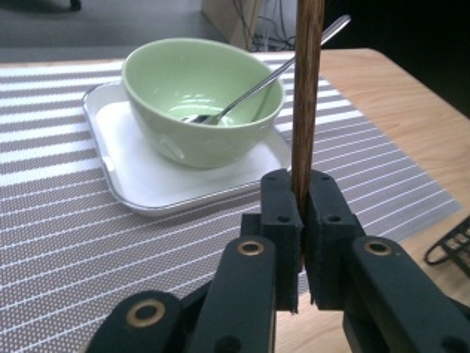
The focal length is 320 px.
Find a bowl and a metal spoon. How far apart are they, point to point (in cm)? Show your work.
Bowl: pixel (186, 75), depth ~ 28.5 cm
Metal spoon: pixel (336, 26), depth ~ 26.5 cm
Gap across the image ~ 13.3 cm
Depth gap = 28.5 - 26.5 = 2.0 cm
Total distance = sqrt(gap across the image**2 + depth gap**2) = sqrt(13.3**2 + 2.0**2) = 13.4 cm
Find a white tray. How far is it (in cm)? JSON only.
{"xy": [159, 186], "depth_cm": 24.6}
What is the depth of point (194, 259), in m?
0.215
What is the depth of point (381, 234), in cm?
27.0
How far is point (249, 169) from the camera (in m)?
0.281
